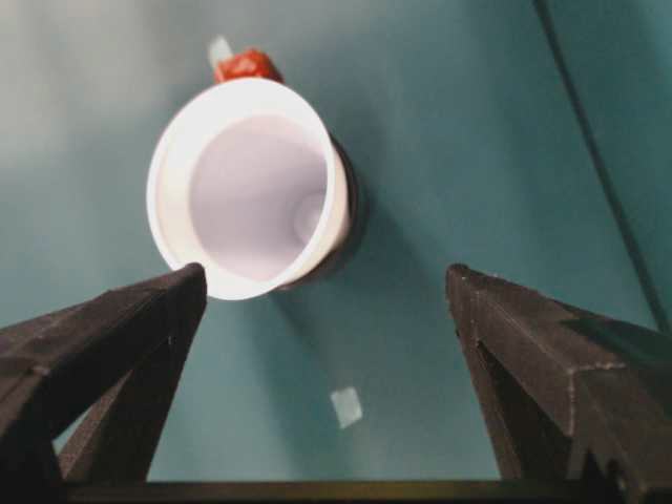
Check which of the cup @ <246, 188> and the surface at <319, 239> is farther from the camera.
A) the cup @ <246, 188>
B) the surface at <319, 239>
=> A
What distance separates the surface at <588, 139> from the camera?
A) 63.7 centimetres
B) 129.2 centimetres
C) 31.4 centimetres
=> C
Going by depth from the camera, is the surface at <146, 297> the nearer one relative to the surface at <217, 202>?
A) No
B) Yes
=> B
How far is the surface at <223, 107> from where the picture was taken?
A) 12.4 centimetres
B) 25.6 centimetres
=> B
Can you tell if the surface at <456, 474> is closer to the camera than the surface at <204, 263>?
A) Yes
B) No
=> B
Straight-line distance, the surface at <223, 107> to the surface at <217, 202>?
A) 4.4 centimetres
B) 6.4 centimetres
=> A
Taking depth into account, what's the distance between the cup @ <246, 188> and the surface at <204, 263>?
A) 3.5 centimetres
B) 2.4 centimetres
C) 7.4 centimetres
D) 5.1 centimetres
=> D
Next, the distance between the surface at <319, 239> and the surface at <146, 297>.
A) 7.7 centimetres
B) 15.1 centimetres
=> B
